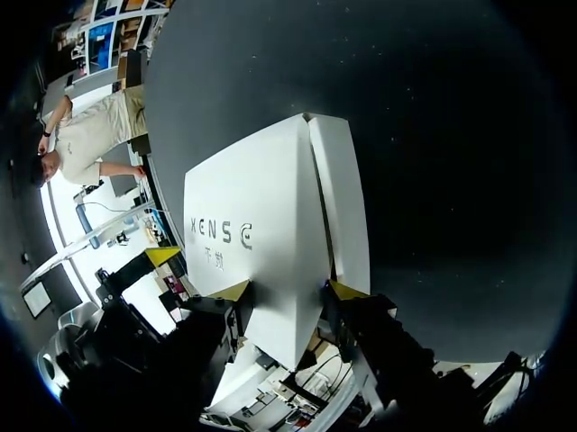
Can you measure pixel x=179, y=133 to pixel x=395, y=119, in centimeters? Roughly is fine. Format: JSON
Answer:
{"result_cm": 34}
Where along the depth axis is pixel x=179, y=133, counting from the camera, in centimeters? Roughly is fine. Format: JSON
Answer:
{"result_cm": 28}
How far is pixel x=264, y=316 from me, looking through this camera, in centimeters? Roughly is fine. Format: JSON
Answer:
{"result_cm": 11}
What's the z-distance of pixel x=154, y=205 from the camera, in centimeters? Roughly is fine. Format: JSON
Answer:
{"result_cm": 106}
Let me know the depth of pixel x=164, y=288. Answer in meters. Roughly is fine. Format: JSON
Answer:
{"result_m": 2.57}
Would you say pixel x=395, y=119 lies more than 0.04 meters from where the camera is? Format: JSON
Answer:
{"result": true}
